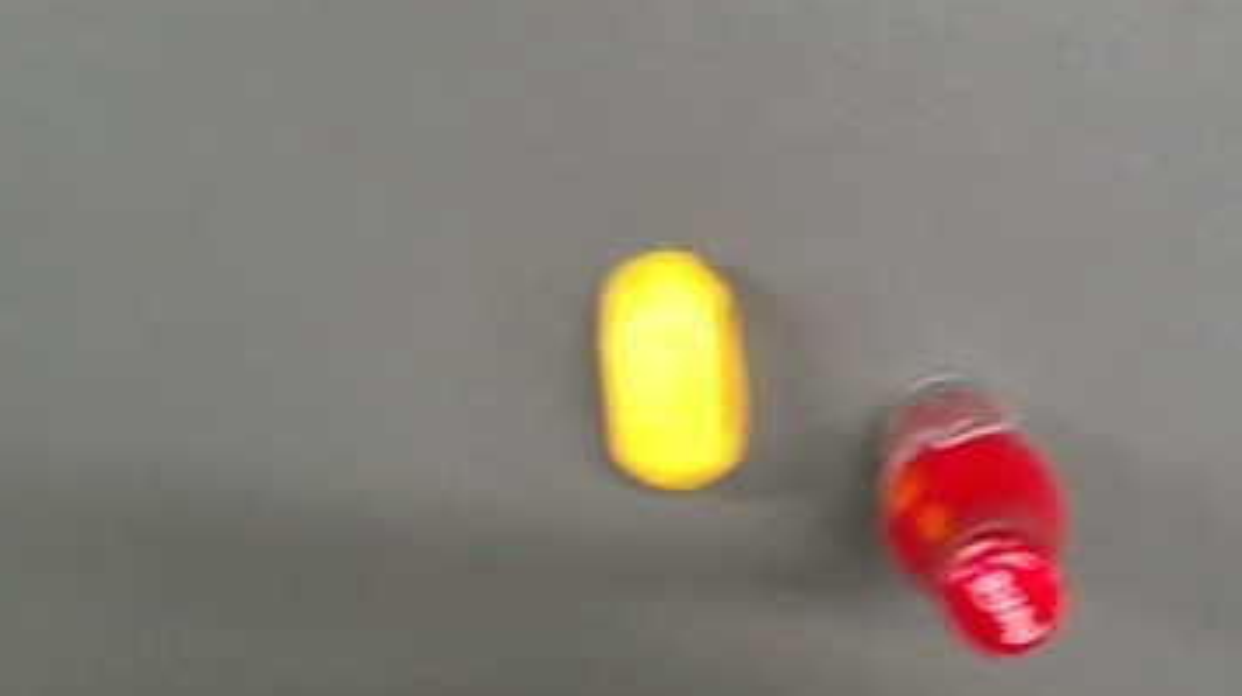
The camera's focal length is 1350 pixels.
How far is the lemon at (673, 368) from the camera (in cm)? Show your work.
Real span: about 8.0 cm
Edges: (673, 250), (673, 491)
Apparent span = 491 - 250 = 241 px
Depth = focal length * real span / apparent span = 1350 * 8.0 / 241 = 44.8 cm
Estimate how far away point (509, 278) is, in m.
0.475
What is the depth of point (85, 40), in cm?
46.0
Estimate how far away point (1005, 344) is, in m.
0.479
